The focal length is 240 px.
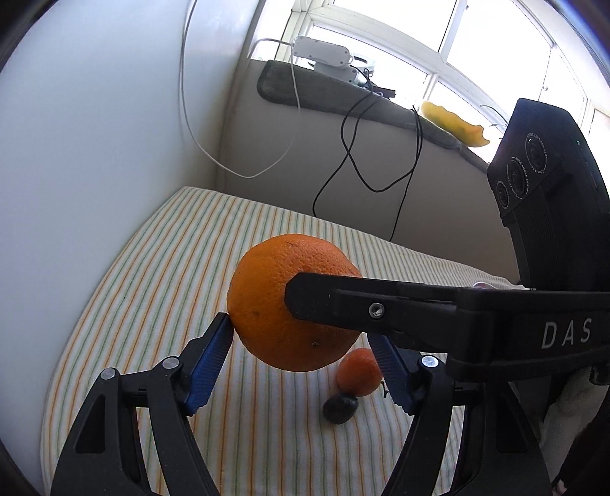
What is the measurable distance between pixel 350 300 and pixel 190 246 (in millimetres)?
183

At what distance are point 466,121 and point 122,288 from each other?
617 millimetres

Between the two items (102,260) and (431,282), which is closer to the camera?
(102,260)

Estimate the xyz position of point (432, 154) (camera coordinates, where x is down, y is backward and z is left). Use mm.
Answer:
(-207, -399, -273)

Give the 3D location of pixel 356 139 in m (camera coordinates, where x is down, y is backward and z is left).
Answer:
(-0.212, -0.390, -0.103)

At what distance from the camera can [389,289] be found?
62 mm

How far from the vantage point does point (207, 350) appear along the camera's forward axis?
80mm

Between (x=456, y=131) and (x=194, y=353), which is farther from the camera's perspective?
(x=456, y=131)

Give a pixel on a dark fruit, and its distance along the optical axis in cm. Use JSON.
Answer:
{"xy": [340, 408], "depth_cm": 12.5}

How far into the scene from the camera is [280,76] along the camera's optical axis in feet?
1.055

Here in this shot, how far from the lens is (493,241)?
53.7cm

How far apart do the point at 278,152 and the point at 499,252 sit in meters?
0.733

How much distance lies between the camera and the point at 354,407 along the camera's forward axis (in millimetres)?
129

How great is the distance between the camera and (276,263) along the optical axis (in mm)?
95

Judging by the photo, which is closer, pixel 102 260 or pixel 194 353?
pixel 194 353

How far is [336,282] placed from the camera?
7.4 centimetres

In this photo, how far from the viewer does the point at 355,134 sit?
383 millimetres

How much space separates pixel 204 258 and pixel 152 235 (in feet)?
0.210
